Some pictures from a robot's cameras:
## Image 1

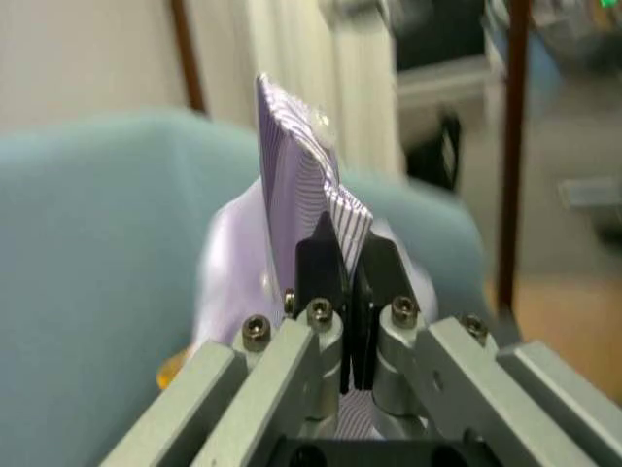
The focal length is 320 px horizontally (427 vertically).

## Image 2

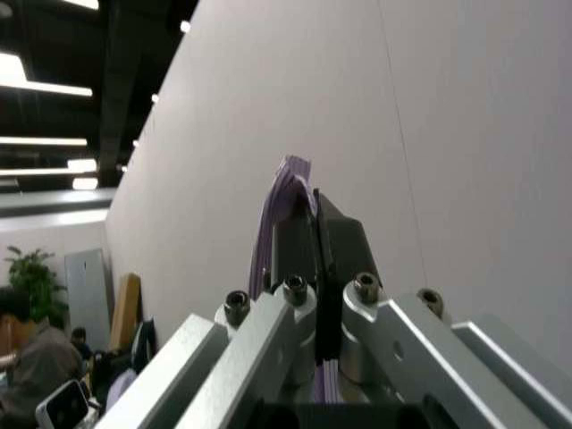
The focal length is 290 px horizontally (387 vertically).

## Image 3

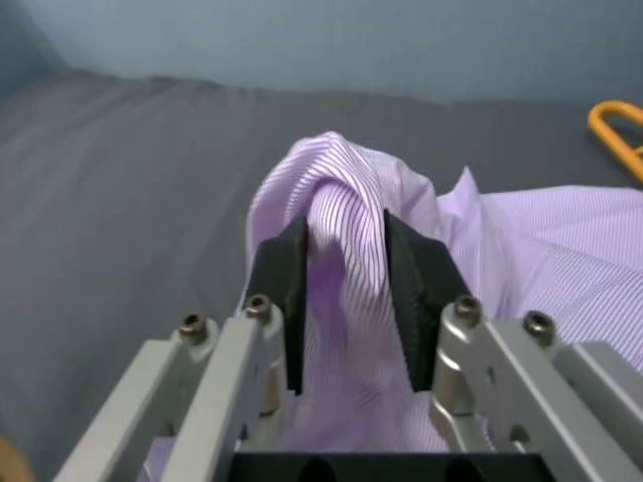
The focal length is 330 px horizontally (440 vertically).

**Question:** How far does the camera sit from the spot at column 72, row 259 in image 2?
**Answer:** About 388.9 cm.

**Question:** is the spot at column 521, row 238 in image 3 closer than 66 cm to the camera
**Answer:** Yes.

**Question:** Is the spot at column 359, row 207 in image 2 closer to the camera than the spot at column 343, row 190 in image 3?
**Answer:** No.

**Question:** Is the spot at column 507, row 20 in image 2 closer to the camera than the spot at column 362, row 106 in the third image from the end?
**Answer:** Yes.

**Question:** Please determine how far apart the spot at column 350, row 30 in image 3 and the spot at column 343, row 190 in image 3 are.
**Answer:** About 45.5 cm.

